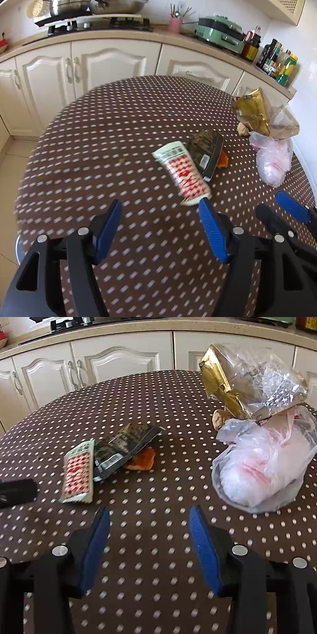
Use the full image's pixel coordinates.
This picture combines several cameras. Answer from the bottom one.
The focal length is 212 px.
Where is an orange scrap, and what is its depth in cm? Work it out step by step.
Location: (142, 462)
Endpoints: (133, 470), (155, 452)
Size in the image = sqrt((155 - 133)**2 + (470 - 452)**2) = 28 px
True size ~ 2.9 cm
Depth = focal length * true size / size in the image = 212 * 2.9 / 28 = 22.0 cm
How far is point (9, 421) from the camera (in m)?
1.168
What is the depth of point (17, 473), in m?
0.217
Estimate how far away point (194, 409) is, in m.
0.280
